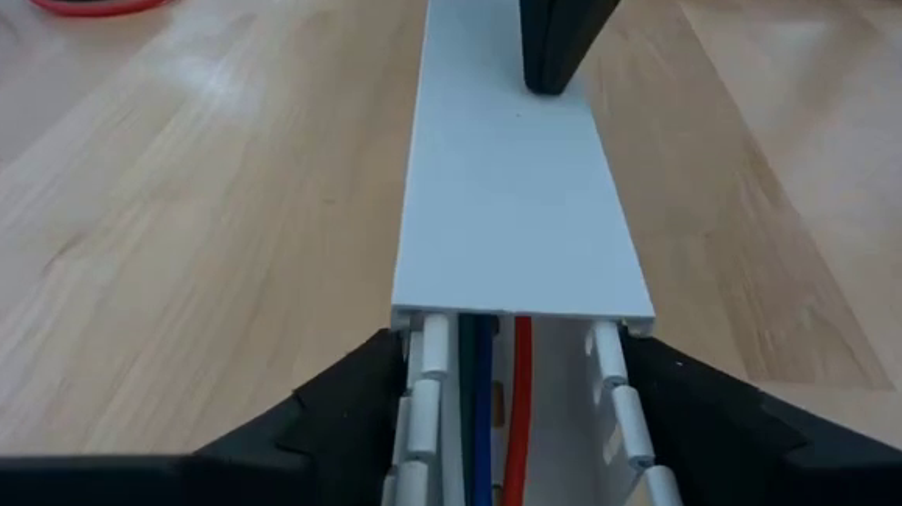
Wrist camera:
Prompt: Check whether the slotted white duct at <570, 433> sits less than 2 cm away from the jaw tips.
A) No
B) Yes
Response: A

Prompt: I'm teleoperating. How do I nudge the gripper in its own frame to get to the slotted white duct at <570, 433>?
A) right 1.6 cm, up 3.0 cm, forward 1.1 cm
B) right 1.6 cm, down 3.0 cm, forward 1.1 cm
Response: B

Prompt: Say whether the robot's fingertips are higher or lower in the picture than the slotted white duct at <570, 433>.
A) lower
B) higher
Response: B

